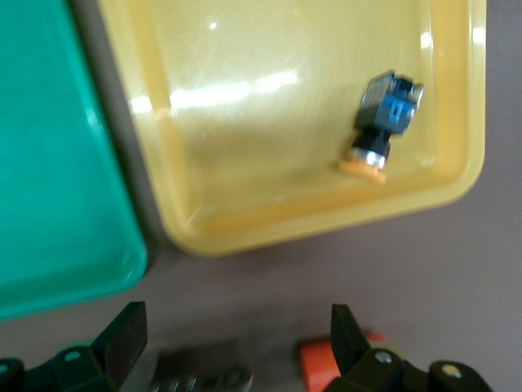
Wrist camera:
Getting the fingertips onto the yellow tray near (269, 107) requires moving 0.017 meters to the right, 0.121 meters up and 0.106 meters forward.
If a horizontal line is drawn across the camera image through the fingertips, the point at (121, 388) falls below it.
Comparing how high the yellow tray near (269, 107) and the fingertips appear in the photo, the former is higher.
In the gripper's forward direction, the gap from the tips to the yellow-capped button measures 0.083 meters.
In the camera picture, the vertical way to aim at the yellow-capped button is up.
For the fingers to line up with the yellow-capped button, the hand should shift 0.101 meters to the right.
